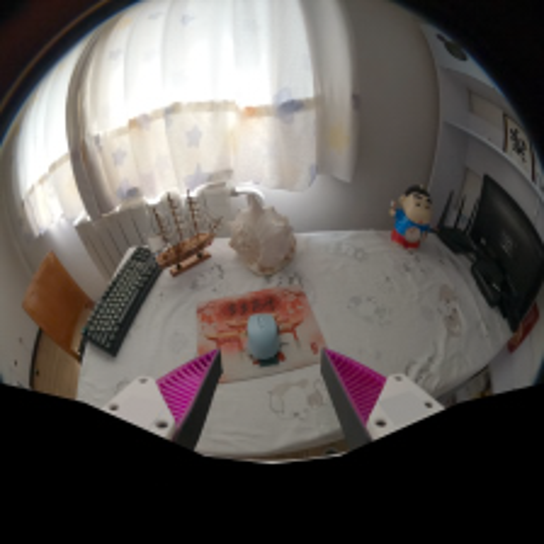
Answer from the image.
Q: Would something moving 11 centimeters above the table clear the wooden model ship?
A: No
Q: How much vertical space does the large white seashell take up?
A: Approximately 13.7 centimeters
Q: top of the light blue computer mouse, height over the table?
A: Approximately 4.9 centimeters
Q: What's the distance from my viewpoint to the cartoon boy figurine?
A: Approximately 57.2 centimeters
